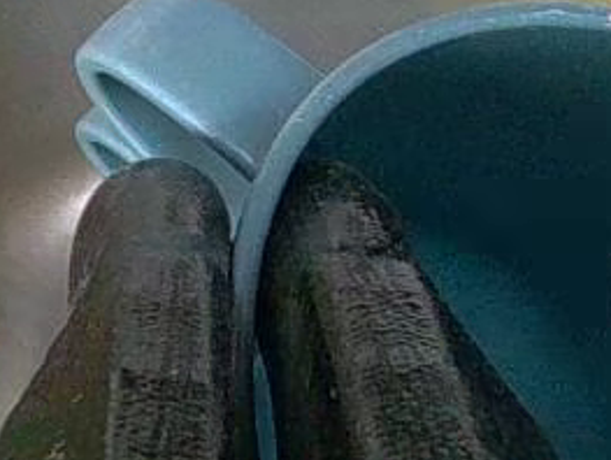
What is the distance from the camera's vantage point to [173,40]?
109 millimetres

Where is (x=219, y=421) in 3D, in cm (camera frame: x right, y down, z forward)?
(-0.6, 1.3, 6.4)

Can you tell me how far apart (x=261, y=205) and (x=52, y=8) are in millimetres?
269

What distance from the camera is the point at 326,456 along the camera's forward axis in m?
0.066

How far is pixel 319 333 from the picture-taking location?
2.80 inches

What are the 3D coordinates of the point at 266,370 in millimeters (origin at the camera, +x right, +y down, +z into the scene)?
(-4, 12, 82)

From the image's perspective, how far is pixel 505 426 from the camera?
2.58 inches

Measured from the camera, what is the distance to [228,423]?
65mm

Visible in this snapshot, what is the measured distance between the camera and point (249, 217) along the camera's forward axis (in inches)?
3.32

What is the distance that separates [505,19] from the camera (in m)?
0.098

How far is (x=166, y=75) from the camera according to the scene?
106mm

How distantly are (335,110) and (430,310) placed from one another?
3.2 cm

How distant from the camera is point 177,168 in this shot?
0.095 meters

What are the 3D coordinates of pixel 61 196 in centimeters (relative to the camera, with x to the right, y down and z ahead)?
(-9.9, -1.4, 37.0)

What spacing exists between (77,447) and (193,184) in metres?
0.036
